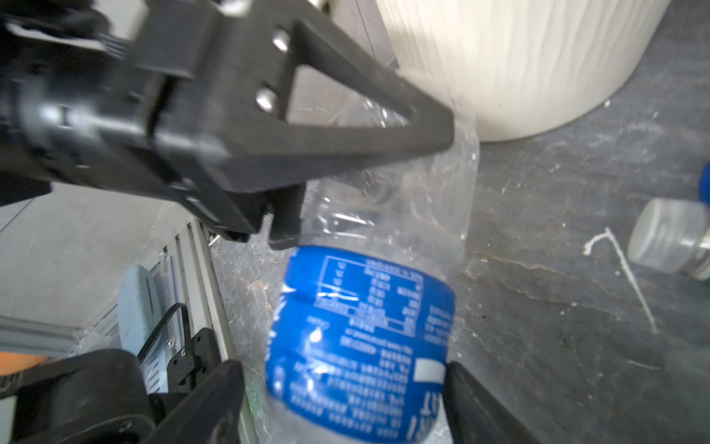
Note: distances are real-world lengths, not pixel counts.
how far away is the spot at pixel 211,428 from the spot at pixel 205,424 Somewhere around 0.5 cm.
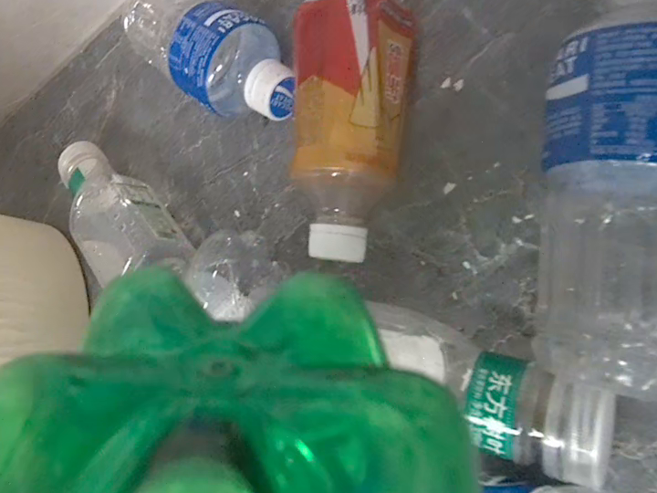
how far away is the spot at pixel 257,11 from the spot at pixel 388,175 Somewhere around 18.3 cm.
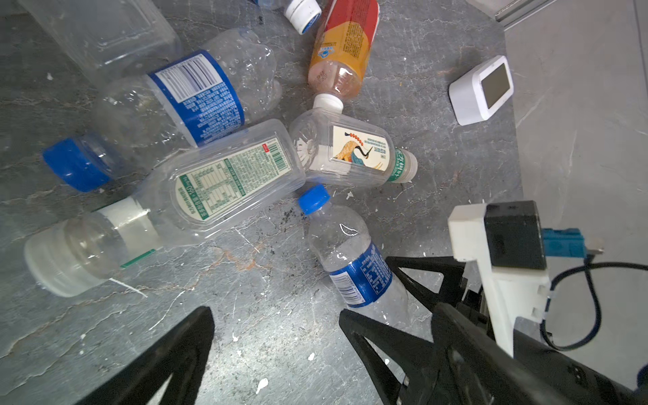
how far away is the spot at pixel 147,51 from the spot at pixel 70,280 Somewhere around 13.3 cm.
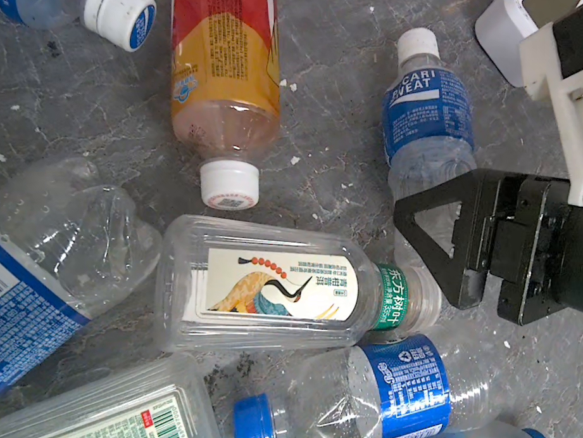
how far away is the spot at pixel 89,397 from the spot at pixel 280,200 Somewhere around 15.0 cm.
